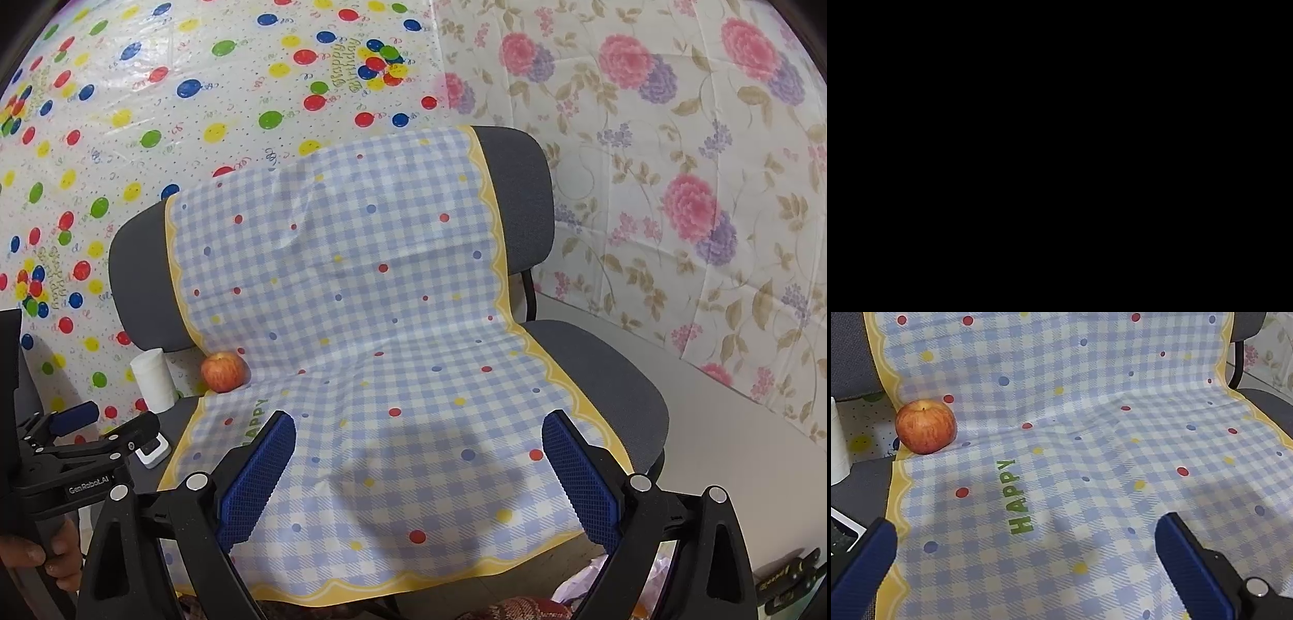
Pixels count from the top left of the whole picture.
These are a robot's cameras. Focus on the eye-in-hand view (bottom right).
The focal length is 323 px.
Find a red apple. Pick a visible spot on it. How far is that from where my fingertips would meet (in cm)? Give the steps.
Where the fingertips would meet: pixel (1024, 516), depth ~ 13.1 cm
Red apple: pixel (925, 428), depth ~ 40.1 cm
Forward = object depth - fingertip depth = 40.1 - 13.1 = 27.0 cm
Right of the fingertips ~ -12.7 cm
Down from the fingertips ~ -4.1 cm
Total distance = sqrt(forward**2 + right**2 + down**2) = sqrt(27.0**2 + (-12.7)**2 + (-4.1)**2) = 30.1 cm
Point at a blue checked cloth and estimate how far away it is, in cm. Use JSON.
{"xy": [1079, 404], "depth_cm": 49.9}
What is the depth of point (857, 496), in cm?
36.6
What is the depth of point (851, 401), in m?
0.547
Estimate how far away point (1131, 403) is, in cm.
48.1
